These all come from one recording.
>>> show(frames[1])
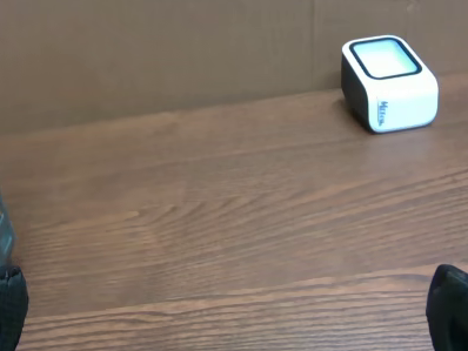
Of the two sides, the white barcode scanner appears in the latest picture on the right.
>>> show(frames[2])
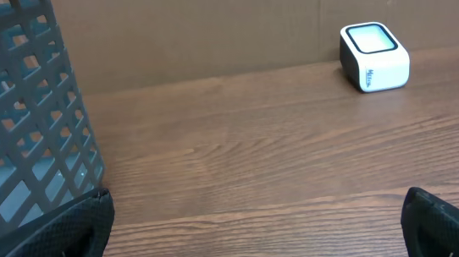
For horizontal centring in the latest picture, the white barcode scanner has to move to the left.
